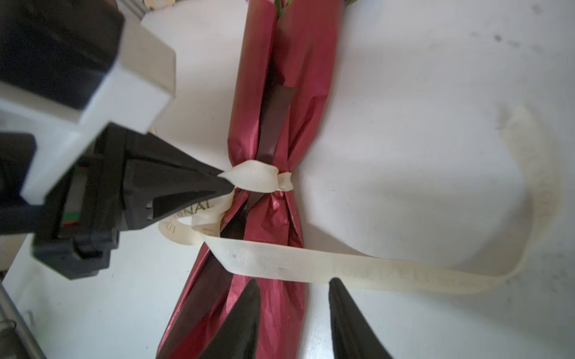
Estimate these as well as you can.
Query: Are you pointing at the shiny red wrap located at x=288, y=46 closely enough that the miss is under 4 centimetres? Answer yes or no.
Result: no
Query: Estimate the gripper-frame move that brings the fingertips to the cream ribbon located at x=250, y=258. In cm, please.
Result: 3.2 centimetres to the left, 3.8 centimetres down, 5.2 centimetres forward
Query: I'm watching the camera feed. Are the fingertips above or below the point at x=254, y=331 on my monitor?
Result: above
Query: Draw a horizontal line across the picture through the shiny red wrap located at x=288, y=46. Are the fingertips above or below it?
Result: below
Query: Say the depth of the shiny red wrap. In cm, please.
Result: ~20.1 centimetres
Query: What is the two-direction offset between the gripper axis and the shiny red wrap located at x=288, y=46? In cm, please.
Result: 0.2 centimetres to the left, 10.5 centimetres up
